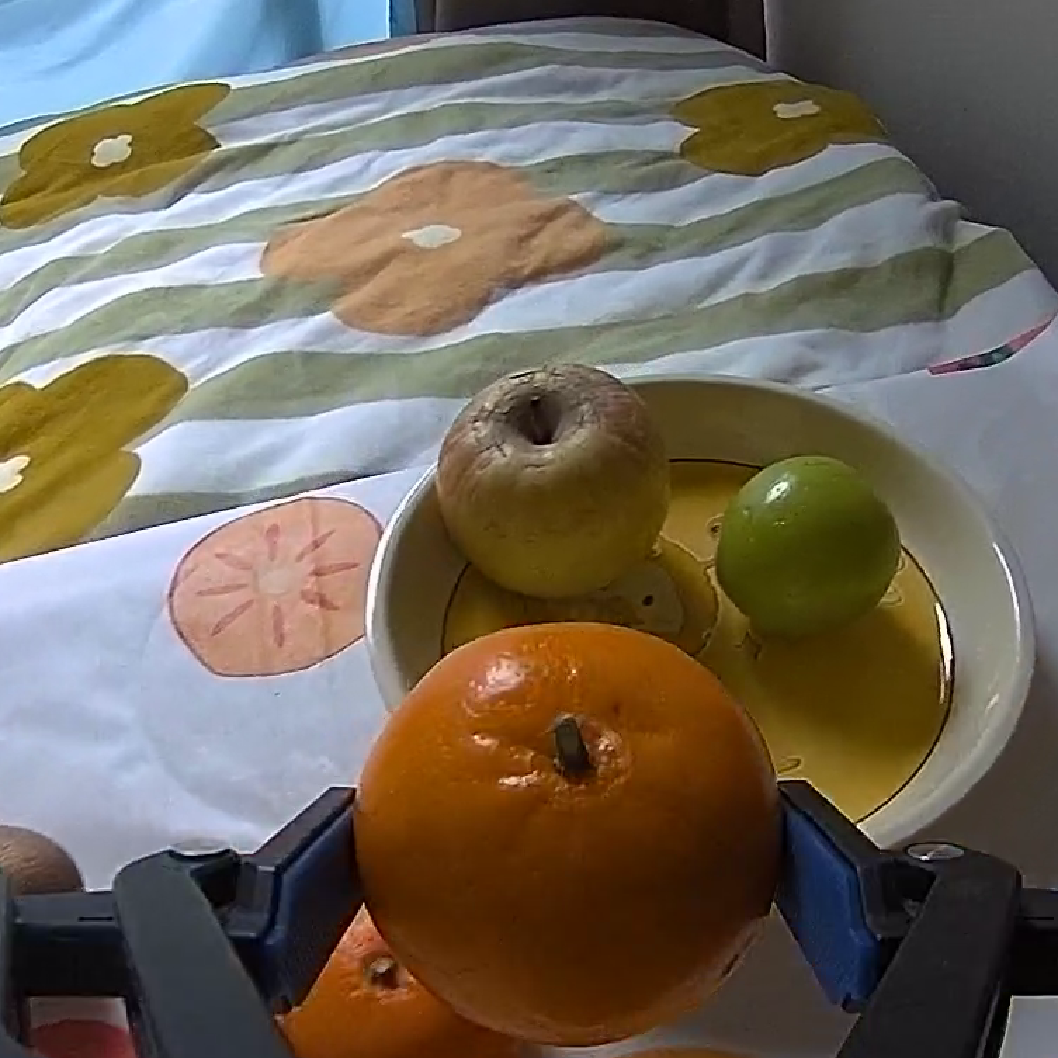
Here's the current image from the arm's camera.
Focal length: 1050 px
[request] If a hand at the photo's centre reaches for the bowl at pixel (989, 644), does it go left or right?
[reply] right
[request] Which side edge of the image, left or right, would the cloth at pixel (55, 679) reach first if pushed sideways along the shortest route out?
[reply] left
